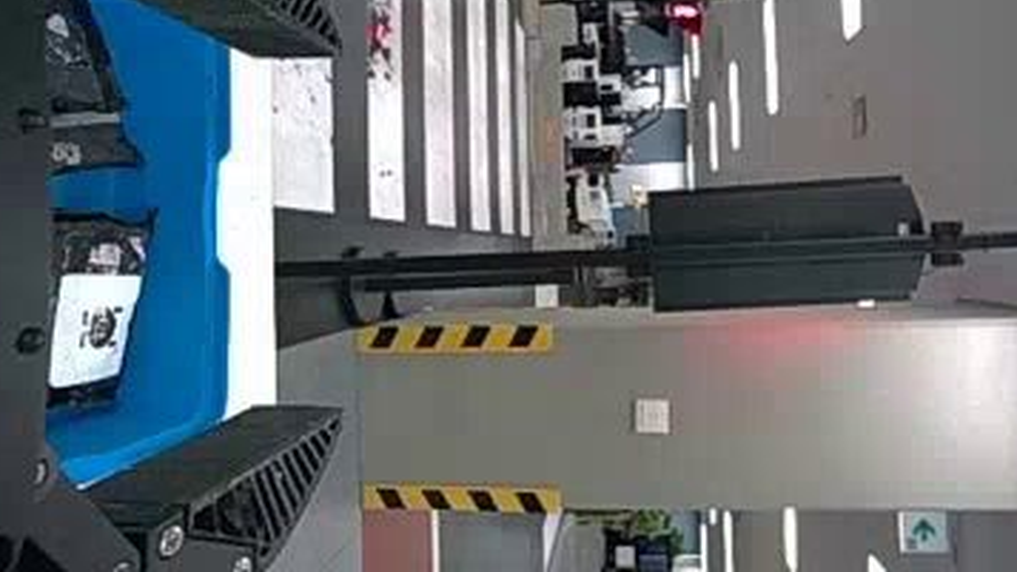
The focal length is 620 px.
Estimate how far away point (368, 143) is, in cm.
268.9
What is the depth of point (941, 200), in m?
3.129
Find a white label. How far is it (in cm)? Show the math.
Pixel: (98, 297)
Opposite edges: (89, 383), (100, 278)
Span in pixels = √((100 - 89)² + (383 - 278)²) = 106 px
True span ≈ 6.5 cm
Distance = focal length · true span / span in pixels = 620 · 6.5 / 106 = 38.0 cm
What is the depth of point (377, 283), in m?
2.541
